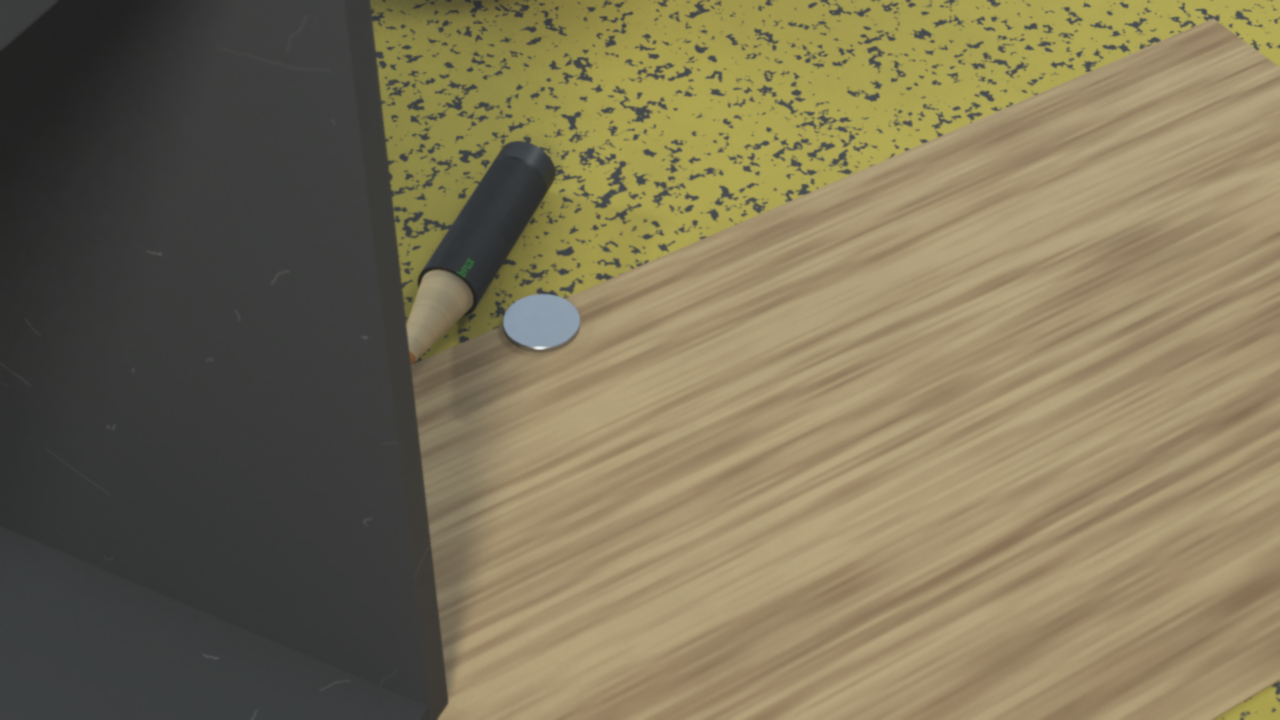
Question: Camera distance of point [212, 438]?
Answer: About 47.9 centimetres.

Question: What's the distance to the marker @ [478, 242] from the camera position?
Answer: The camera is 61.1 centimetres from the marker @ [478, 242].

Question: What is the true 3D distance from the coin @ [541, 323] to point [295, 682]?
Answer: approx 13.8 centimetres

